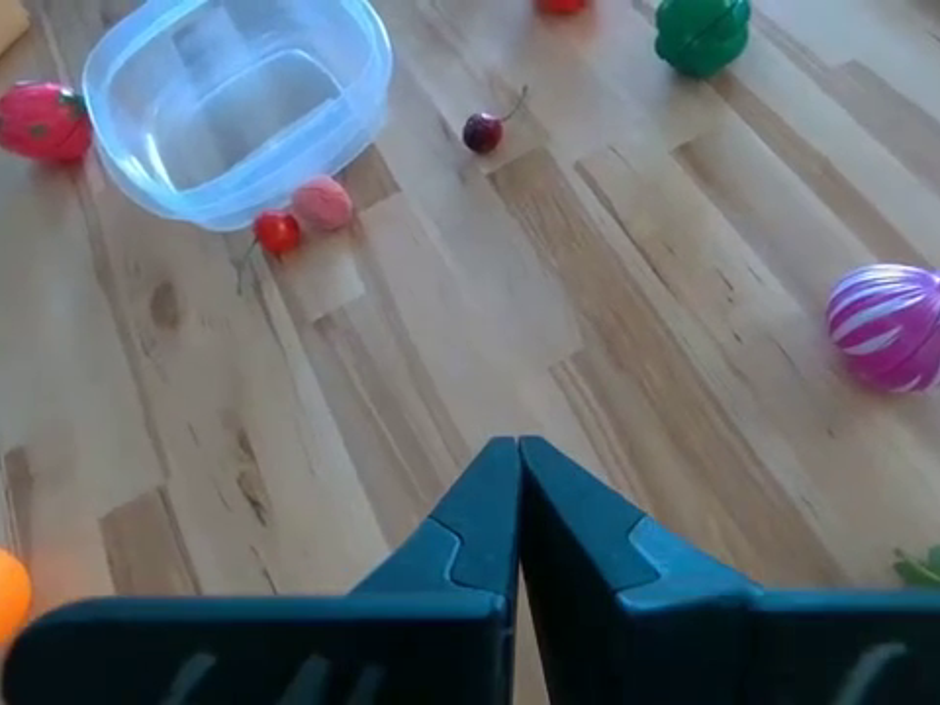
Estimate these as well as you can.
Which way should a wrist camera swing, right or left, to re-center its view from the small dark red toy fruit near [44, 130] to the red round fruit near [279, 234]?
right
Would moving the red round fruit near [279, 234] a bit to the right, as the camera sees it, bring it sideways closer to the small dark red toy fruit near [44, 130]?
no
